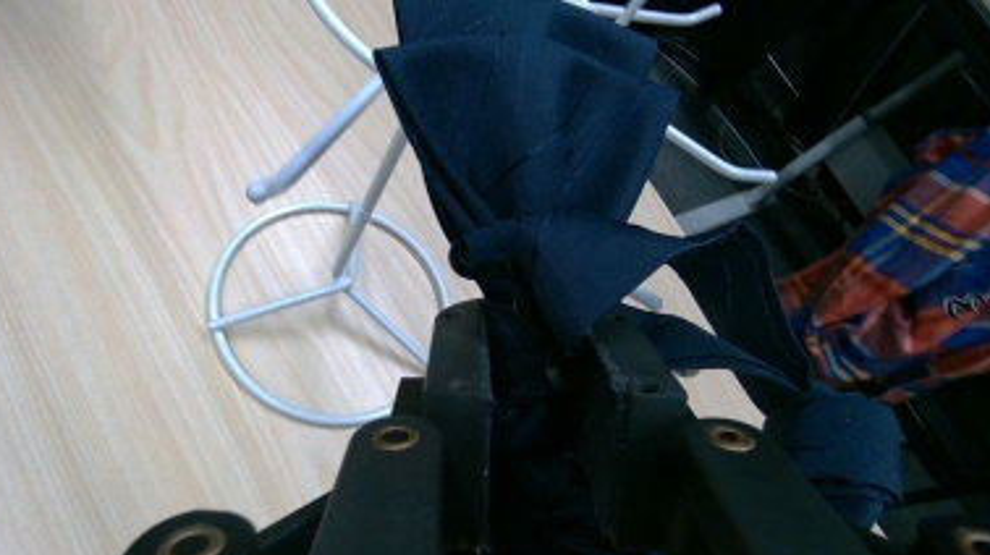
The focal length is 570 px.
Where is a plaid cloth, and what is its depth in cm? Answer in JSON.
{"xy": [931, 286], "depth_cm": 77.1}
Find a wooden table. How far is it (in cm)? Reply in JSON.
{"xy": [53, 263], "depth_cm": 27.4}
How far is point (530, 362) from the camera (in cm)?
10.0
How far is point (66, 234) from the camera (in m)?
0.282
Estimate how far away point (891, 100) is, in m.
1.322
